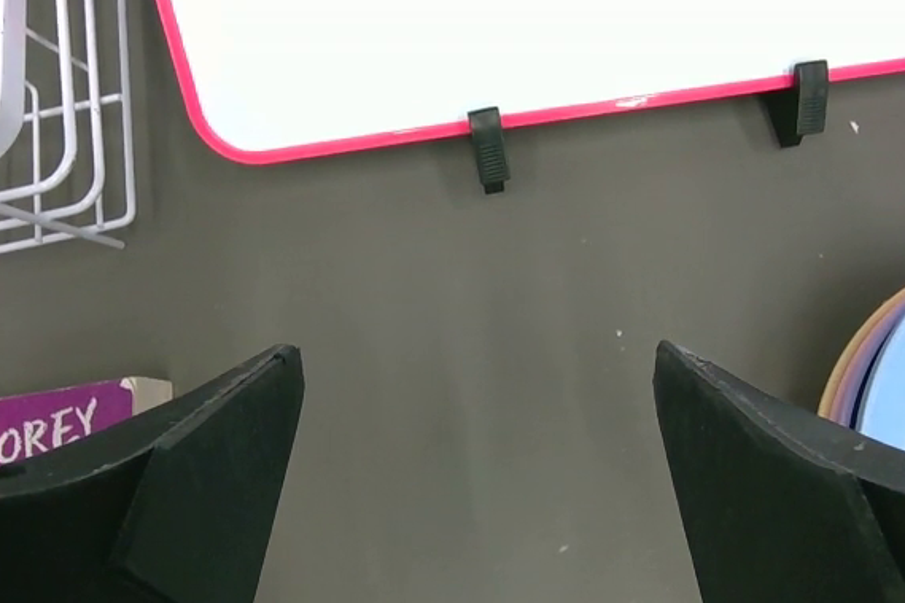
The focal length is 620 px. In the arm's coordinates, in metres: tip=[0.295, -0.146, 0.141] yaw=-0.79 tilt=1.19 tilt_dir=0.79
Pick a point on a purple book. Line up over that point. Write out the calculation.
Purple book: pixel (42, 419)
Going straight down, the gripper lands at: (482, 414)
Error right in the picture: about -0.176 m
Error up in the picture: about -0.006 m
Picture right, in the arm's axes = (cos(yaw), sin(yaw)) = (cos(-0.79), sin(-0.79)) = (0.704, -0.710)
Picture up, in the arm's axes = (-sin(yaw), cos(yaw)) = (0.710, 0.704)
Move = error right * picture right + error up * picture up = -0.176 * (0.704, -0.710) + (-0.006) * (0.710, 0.704) = (-0.128, 0.121) m
Target = tip + move = (0.295, -0.146) + (-0.128, 0.121) = (0.167, -0.025) m
Distance to move = sqrt((-0.128)^2 + 0.121^2) = 0.176 m
Lined up before moving (within 0.02 m)? 0.176 >= 0.02, so no
